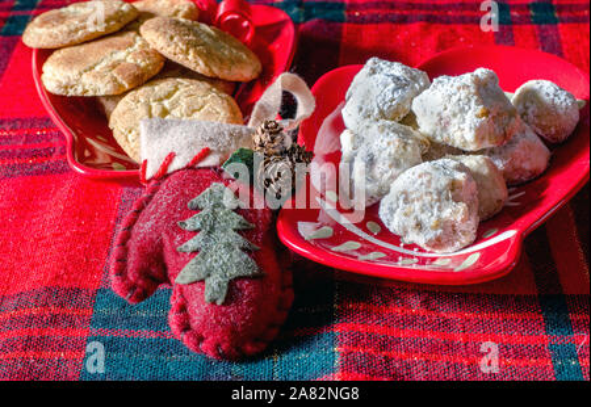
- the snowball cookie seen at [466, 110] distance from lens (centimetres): 39.5
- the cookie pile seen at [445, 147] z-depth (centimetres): 41.0
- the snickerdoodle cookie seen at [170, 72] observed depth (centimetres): 47.2
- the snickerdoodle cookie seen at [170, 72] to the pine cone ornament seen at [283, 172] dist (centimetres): 10.9
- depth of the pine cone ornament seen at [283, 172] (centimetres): 39.7
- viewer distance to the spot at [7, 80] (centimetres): 53.1
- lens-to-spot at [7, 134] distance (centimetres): 49.4
